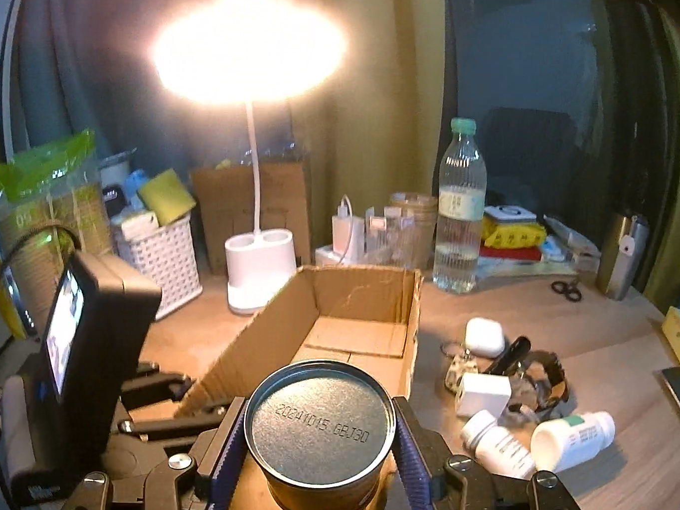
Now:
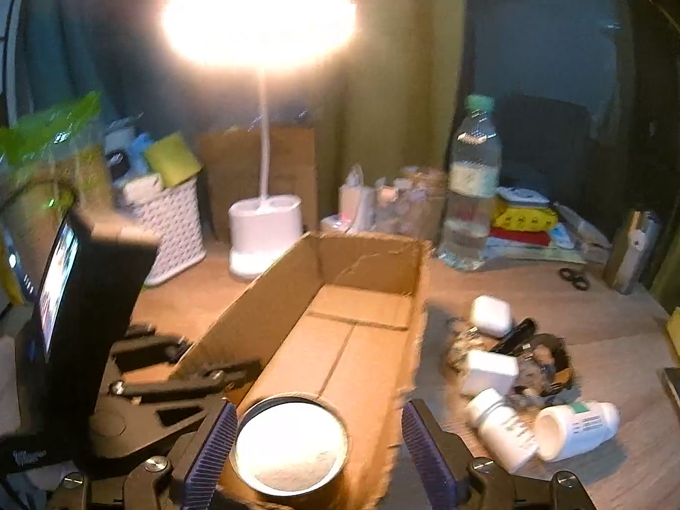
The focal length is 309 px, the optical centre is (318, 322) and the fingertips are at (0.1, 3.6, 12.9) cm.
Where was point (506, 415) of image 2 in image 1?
[500, 435]
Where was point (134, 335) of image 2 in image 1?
[140, 373]
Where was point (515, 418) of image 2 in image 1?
[509, 437]
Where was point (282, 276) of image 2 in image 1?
[279, 311]
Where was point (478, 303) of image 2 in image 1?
[471, 326]
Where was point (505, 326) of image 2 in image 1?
[498, 346]
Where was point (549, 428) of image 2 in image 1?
[545, 443]
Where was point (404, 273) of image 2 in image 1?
[397, 302]
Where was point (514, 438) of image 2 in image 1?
[508, 459]
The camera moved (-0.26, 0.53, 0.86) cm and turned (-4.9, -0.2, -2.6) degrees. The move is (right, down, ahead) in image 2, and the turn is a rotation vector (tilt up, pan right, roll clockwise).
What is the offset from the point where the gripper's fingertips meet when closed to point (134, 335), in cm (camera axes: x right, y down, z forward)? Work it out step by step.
Match in image 1: (140, 373)
Lens distortion: too large to triangulate
Estimated depth ≈ 18.5 cm
Right of the camera ≈ -12.6 cm
Down from the camera ≈ 0.9 cm
From the fingertips = (right, down, depth) - fingertips = (-12.6, 0.9, 18.5) - (0.1, 3.6, 12.9) = (-12.7, -2.7, 5.6) cm
Between the fingers? no
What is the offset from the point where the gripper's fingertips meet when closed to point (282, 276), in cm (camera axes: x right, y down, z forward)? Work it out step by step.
Match in image 1: (279, 311)
Lens distortion: small
Corrected for the turn = (279, 311) rotated by (4.9, 0.2, 2.6) degrees = (281, 283)
Disparity in y = 283 - 276 = 7 px, too small to triangulate
Estimated depth ≈ 27.6 cm
Right of the camera = (x - centre x) * depth / focal length = (282 - 318) * 27.6 / 309 = -3.2 cm
Down from the camera = (y - centre y) * depth / focal length = (276 - 322) * 27.6 / 309 = -4.1 cm
From the fingertips = (right, down, depth) - fingertips = (-3.2, -4.1, 27.6) - (0.1, 3.6, 12.9) = (-3.3, -7.7, 14.7) cm
Between the fingers? no
